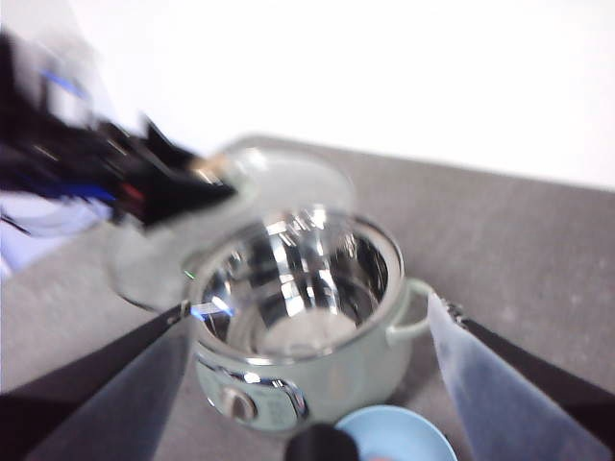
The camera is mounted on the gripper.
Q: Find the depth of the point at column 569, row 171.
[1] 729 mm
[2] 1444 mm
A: 1
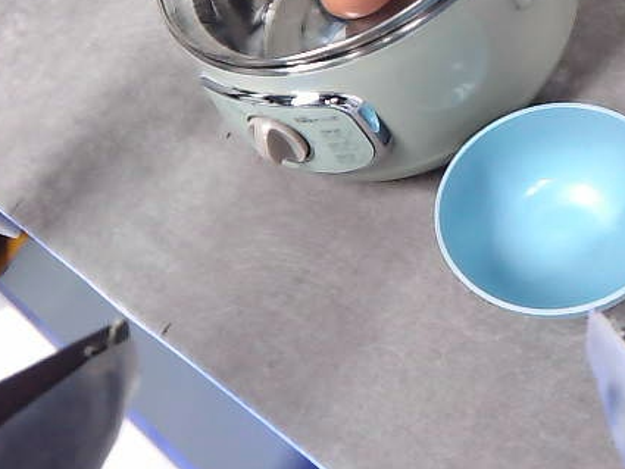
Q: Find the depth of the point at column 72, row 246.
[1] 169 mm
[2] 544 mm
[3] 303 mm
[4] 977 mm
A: 2
